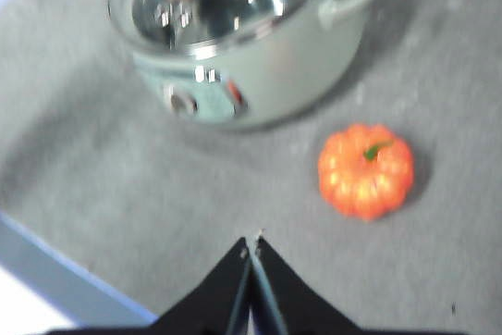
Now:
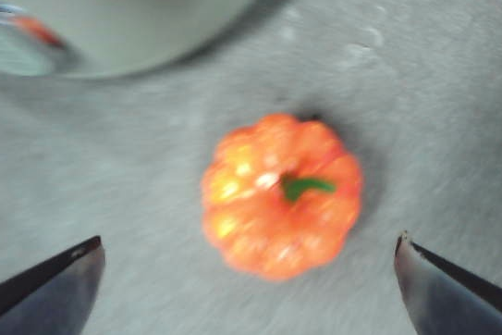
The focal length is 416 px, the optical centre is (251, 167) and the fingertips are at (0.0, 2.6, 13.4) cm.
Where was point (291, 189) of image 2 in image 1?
[368, 155]
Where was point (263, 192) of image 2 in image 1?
[352, 159]
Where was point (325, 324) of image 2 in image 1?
[400, 253]
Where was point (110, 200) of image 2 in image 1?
[257, 196]
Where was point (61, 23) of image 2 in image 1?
[244, 84]
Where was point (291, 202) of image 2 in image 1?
[369, 161]
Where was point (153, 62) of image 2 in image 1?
[283, 111]
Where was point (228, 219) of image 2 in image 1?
[334, 175]
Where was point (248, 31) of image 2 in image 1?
[334, 99]
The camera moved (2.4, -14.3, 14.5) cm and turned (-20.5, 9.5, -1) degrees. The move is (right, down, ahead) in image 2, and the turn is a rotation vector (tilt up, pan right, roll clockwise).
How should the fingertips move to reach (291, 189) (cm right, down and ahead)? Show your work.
Match in image 1: (368, 155)
Lens distortion: small
Without the rotation = (368, 155) rotated by (20.5, -9.5, 1) degrees = (303, 2)
Disparity in y = 2 - 189 = -187 px
Pixels from centre = 2 - 167 = -165 px
Depth = (focal length × move down - pixels from centre × move ahead) / disparity = (416 × (-14.3) - (-165) × 14.5) / (-187) = (-5948.8 - (-2392.5)) / (-187) = -3556.3 / (-187) = 19.0 cm
Right of the camera = (x - centre x) × depth / focal length = (291 - 251) × 19.0 / 416 = 1.8 cm
Down from the camera = (y - centre y) × depth / focal length = (189 - 167) × 19.0 / 416 = 1.0 cm
From the fingertips = (right, down, depth) - fingertips = (1.8, 1.0, 19.0) - (0.0, 2.6, 13.4) = (1.8, -1.6, 5.6) cm
Would the fingertips close on that exact spot? no
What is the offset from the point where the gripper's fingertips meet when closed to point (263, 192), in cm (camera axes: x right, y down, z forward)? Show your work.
Match in image 1: (352, 159)
Lens distortion: small
Without the rotation = (352, 159) rotated by (20.5, -9.5, 1) degrees = (287, 6)
Disparity in y = 6 - 192 = -186 px
Pixels from centre = 6 - 167 = -161 px
Depth = (focal length × move down - pixels from centre × move ahead) / disparity = (416 × (-14.3) - (-161) × 14.5) / (-186) = (-5948.8 - (-2334.5)) / (-186) = -3614.3 / (-186) = 19.4 cm
Right of the camera = (x - centre x) × depth / focal length = (263 - 251) × 19.4 / 416 = 0.6 cm
Down from the camera = (y - centre y) × depth / focal length = (192 - 167) × 19.4 / 416 = 1.2 cm
From the fingertips = (right, down, depth) - fingertips = (0.6, 1.2, 19.4) - (0.0, 2.6, 13.4) = (0.6, -1.4, 6.0) cm
Would the fingertips close on that exact spot? no
